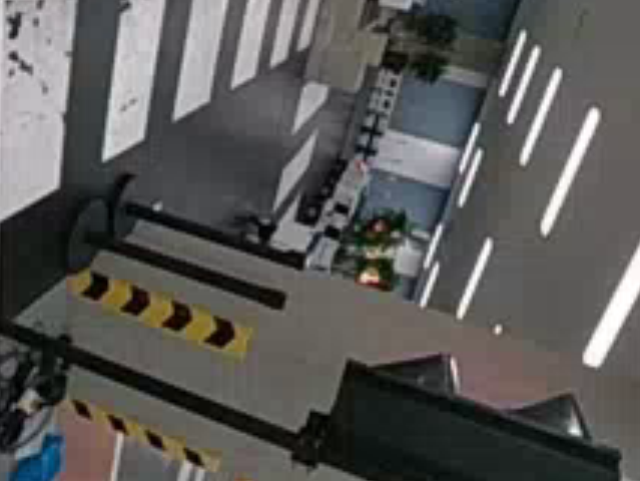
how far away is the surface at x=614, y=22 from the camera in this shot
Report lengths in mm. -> 6511
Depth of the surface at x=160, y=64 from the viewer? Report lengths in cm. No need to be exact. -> 283
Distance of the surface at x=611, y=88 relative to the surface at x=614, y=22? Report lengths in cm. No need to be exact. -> 103
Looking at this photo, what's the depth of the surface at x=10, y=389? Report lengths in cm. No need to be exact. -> 238
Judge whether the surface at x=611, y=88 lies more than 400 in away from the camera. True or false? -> False.
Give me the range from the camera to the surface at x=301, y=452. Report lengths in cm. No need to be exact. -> 174
